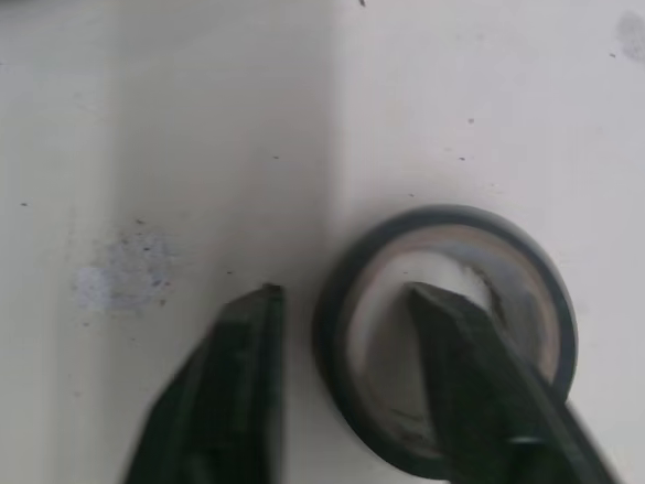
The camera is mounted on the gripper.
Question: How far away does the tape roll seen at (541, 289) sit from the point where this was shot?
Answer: The depth is 9.2 centimetres.

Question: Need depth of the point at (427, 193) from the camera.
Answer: About 10.9 centimetres from the camera.

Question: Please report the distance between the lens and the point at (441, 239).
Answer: Around 9.5 centimetres.

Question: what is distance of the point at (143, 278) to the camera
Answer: The depth is 9.9 centimetres.

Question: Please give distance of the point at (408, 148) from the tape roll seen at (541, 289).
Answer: That's roughly 4.5 centimetres.

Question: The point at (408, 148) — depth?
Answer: It's about 10.8 centimetres away.

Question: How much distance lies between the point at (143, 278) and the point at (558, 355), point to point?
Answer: About 9.2 centimetres apart.

